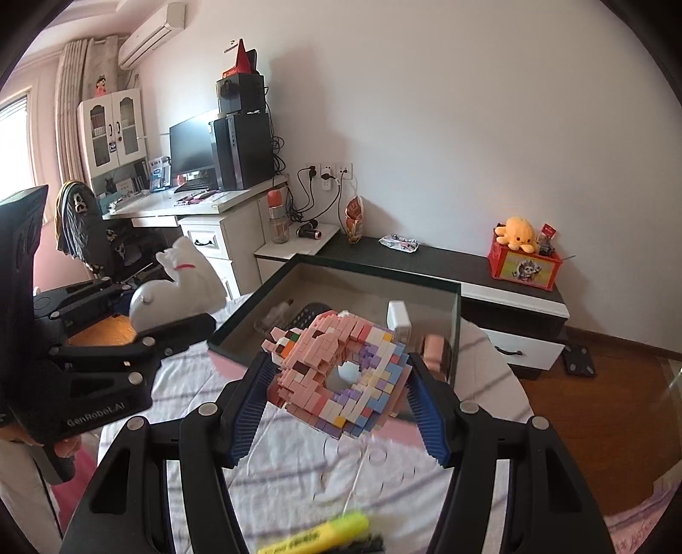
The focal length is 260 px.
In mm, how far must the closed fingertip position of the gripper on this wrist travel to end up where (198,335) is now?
85

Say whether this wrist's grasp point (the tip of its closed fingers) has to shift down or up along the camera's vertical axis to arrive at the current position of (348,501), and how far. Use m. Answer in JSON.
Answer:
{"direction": "down", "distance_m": 0.157}

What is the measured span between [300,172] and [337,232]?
38.4 centimetres

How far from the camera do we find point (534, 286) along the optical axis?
0.945 m

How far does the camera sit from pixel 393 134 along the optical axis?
1.033 metres

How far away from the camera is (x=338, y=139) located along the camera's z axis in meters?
1.136

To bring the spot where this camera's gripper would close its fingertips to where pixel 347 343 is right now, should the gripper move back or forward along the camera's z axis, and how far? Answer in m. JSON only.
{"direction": "back", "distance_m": 0.025}

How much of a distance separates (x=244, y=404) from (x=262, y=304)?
31.0 centimetres

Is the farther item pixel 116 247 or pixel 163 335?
pixel 116 247

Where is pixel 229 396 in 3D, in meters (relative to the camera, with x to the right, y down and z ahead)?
(-0.038, 0.037, 0.083)

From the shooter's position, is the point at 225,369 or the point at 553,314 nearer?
the point at 225,369

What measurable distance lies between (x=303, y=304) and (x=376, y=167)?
99.1 cm

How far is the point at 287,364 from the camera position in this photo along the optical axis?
9.9 centimetres

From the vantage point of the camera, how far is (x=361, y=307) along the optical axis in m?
0.412

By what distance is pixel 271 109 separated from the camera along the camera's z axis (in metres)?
1.142

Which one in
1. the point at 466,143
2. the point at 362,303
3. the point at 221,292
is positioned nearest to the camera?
the point at 221,292

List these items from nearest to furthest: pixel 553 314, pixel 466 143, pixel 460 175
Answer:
pixel 553 314 < pixel 466 143 < pixel 460 175

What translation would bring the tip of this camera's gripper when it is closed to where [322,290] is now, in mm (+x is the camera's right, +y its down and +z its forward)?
(-24, -38, 321)

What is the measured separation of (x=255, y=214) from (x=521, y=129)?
1.306 meters

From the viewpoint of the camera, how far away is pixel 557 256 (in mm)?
865

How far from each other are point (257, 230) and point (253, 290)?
29.7cm

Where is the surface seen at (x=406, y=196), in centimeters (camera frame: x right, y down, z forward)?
(33.8, -45.9, 118.3)

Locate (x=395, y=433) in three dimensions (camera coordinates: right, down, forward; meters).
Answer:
(0.058, 0.139, 0.226)

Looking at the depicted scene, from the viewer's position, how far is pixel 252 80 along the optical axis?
0.905 metres

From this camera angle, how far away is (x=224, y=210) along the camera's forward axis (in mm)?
966

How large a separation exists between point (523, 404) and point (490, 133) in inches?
44.37

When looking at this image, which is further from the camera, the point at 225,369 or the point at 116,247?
the point at 116,247
